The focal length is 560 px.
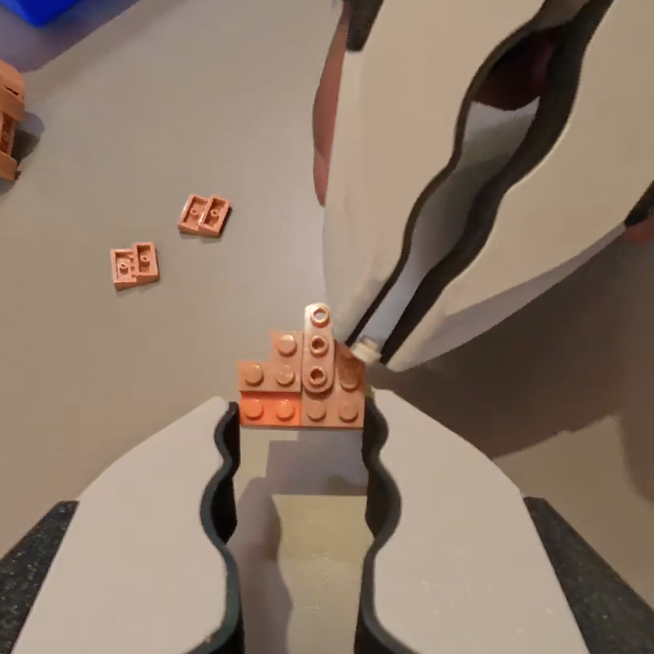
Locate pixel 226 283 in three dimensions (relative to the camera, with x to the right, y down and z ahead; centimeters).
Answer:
(-3.7, -1.3, 20.9)

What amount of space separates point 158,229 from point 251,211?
0.037 meters

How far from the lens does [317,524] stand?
0.157 m

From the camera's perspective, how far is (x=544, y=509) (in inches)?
3.50

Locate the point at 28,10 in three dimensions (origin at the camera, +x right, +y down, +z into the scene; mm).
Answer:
(-141, -142, 292)

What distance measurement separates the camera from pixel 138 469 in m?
0.096

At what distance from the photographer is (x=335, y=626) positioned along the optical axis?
0.140 metres

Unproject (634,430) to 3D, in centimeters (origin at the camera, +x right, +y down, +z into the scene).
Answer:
(9.1, 3.3, 16.7)

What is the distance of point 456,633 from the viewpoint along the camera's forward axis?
0.065m

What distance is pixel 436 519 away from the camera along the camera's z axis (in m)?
0.086

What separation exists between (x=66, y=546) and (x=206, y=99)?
22.7 centimetres

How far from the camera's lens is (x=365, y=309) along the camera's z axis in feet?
0.415

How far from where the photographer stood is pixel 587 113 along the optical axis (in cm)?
11.7

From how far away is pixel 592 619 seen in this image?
0.223 ft
